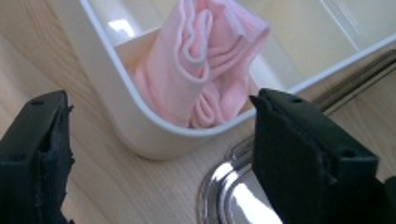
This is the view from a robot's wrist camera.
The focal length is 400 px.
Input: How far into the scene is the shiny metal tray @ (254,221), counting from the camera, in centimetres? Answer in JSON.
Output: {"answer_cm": 22.7}
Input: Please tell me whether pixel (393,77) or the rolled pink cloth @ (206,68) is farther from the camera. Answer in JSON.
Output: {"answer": "pixel (393,77)"}
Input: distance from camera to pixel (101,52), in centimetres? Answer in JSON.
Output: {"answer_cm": 15.9}
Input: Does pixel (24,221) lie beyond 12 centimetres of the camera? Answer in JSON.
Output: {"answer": false}
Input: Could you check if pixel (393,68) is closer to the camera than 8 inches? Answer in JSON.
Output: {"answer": false}
